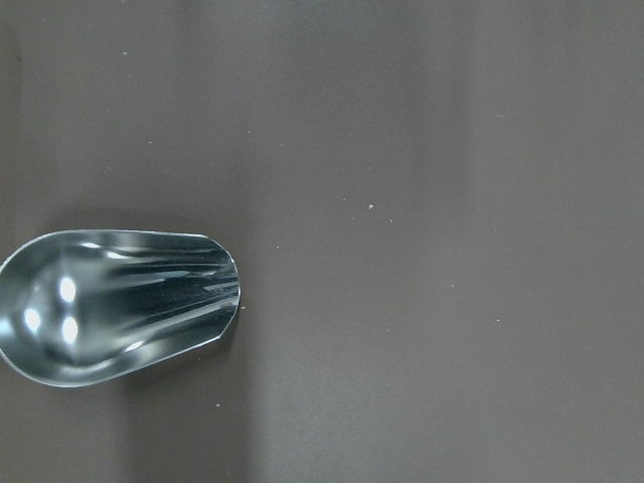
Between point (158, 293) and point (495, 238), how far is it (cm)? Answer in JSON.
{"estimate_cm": 23.5}
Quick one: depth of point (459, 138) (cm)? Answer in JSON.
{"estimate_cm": 32.4}
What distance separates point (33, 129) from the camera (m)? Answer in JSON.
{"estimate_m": 0.325}
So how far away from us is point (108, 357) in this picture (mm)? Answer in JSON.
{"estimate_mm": 302}
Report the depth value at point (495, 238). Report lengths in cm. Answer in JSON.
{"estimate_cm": 32.6}
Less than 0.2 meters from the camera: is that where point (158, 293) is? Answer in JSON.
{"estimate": false}
